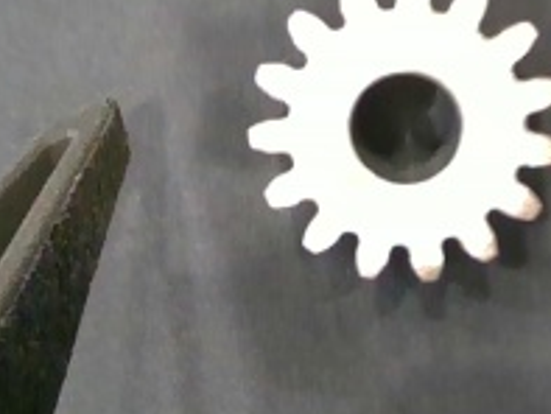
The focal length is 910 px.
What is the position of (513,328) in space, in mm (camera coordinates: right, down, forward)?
(41, 21, 151)

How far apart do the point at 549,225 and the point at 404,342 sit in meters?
0.032

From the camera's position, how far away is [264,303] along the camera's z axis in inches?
6.14

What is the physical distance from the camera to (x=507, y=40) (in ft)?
0.392

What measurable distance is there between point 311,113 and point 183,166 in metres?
0.036

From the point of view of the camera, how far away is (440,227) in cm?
12.5

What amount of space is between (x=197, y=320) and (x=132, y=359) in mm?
13

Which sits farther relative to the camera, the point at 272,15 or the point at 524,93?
the point at 272,15

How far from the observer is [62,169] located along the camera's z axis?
11.1cm

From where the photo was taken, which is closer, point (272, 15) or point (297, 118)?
point (297, 118)

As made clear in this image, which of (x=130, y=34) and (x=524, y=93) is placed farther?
(x=130, y=34)

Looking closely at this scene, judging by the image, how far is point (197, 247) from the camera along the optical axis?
15.5 centimetres

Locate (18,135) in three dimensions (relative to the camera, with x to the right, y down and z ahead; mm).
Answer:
(-42, -12, 156)

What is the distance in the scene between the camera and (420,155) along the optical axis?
14.5cm

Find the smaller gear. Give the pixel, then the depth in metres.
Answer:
(406, 127), 0.144 metres

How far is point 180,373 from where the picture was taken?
0.160 metres

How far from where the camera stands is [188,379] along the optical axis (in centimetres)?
16.0

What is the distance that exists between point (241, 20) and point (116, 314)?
0.177 feet
